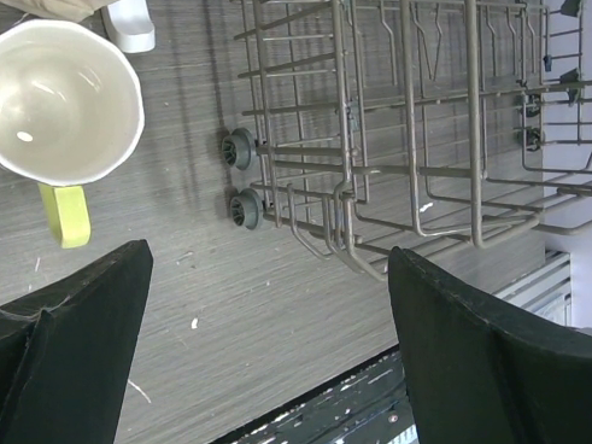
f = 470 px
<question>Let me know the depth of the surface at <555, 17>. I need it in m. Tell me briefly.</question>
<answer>The surface at <555, 17> sits 0.68 meters from the camera.</answer>
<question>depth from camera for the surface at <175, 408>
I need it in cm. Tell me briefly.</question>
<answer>Looking through the camera, the surface at <175, 408> is about 41 centimeters away.</answer>
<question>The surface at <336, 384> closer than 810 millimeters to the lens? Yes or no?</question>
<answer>Yes.</answer>
